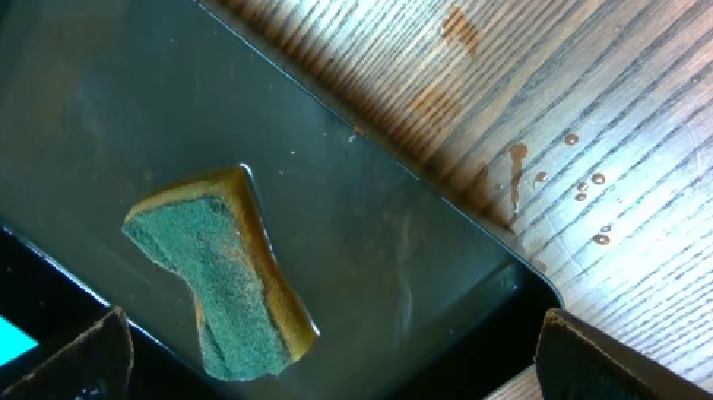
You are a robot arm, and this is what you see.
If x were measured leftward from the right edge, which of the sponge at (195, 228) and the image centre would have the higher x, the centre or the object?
the object
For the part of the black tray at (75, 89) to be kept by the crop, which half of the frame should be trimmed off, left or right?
right
